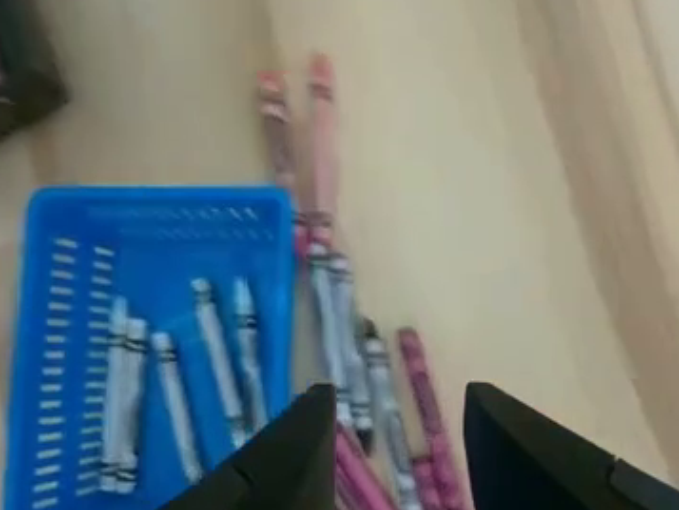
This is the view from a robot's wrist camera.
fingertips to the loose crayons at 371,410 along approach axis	15cm.
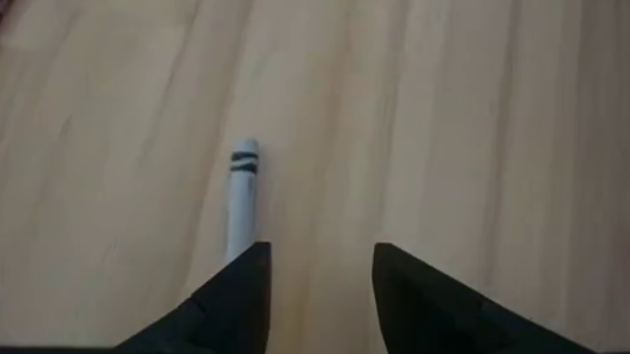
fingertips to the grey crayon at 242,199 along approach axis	3cm.
